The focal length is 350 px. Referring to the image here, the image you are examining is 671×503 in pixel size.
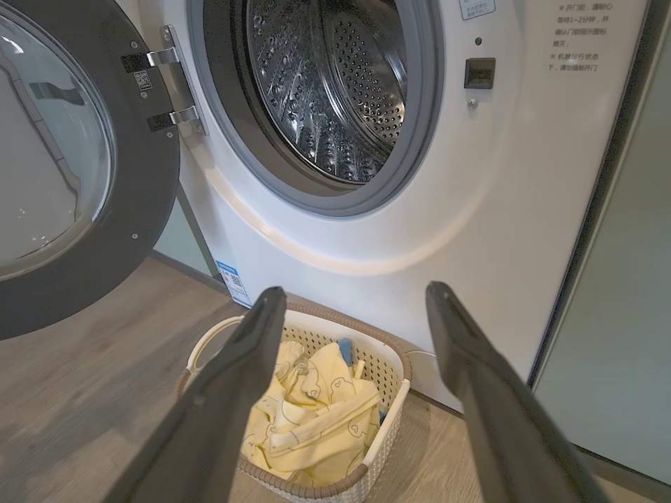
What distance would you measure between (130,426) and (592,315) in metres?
0.71

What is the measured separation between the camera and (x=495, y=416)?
0.208ft

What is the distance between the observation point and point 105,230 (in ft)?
1.51

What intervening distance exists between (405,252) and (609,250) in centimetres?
19.7

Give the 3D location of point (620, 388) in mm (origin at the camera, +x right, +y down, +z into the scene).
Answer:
(278, 134, 308)

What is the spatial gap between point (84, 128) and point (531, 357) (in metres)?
0.58

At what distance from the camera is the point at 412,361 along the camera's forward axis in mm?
487

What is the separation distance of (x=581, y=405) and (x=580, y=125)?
0.997 feet

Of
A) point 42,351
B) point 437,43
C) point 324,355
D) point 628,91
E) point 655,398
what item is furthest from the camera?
point 42,351

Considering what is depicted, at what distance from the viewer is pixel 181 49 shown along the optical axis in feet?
1.42

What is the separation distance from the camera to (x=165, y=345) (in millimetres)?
756

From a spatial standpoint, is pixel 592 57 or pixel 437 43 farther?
pixel 437 43

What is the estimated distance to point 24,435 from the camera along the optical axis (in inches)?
24.59

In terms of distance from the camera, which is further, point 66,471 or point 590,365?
point 66,471

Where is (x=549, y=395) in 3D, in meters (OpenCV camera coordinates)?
(0.242, 0.163, 0.367)

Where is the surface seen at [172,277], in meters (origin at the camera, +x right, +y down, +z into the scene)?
(-0.457, 0.073, 0.976)

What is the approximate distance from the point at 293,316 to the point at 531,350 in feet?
1.16

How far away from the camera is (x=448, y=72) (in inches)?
10.39

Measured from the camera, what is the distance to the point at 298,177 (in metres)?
0.47

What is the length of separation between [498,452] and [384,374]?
0.44 meters

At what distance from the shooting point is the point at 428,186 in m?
0.33

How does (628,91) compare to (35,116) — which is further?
(35,116)

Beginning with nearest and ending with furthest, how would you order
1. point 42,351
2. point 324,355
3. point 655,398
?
point 655,398, point 324,355, point 42,351
